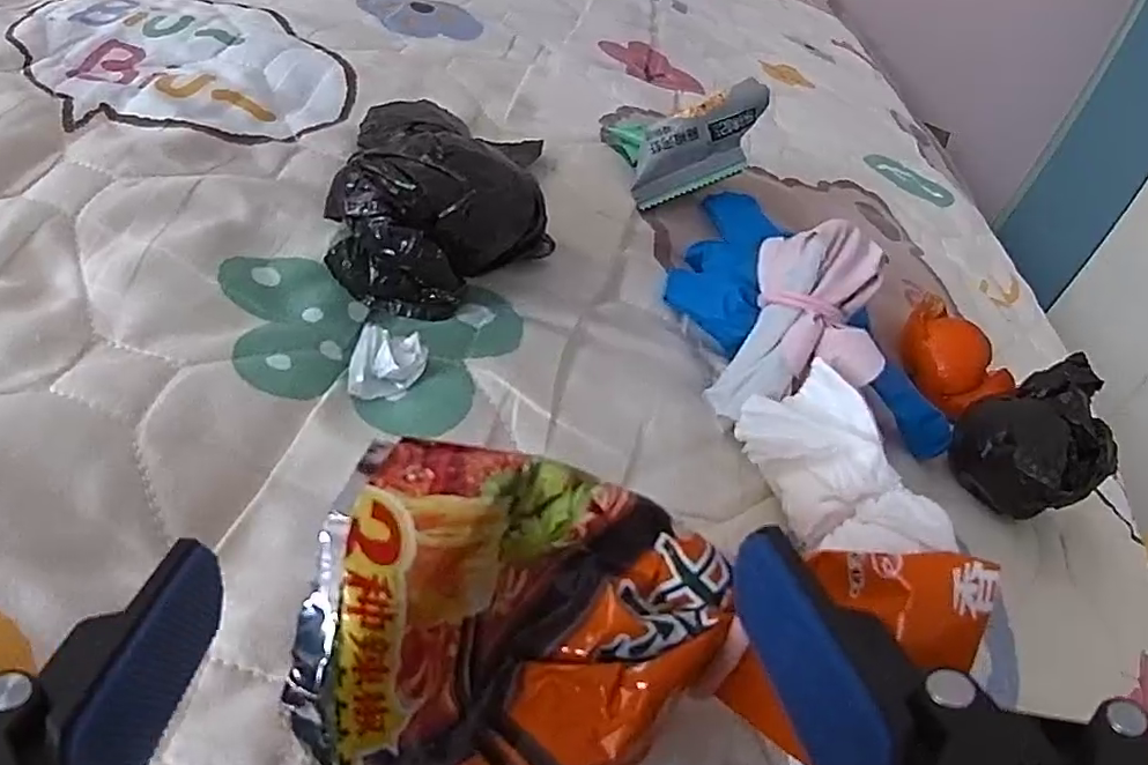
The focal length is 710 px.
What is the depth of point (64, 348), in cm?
16.6
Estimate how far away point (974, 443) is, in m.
0.230
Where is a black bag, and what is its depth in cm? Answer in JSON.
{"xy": [432, 205], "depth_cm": 20.4}
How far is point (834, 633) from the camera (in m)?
0.076
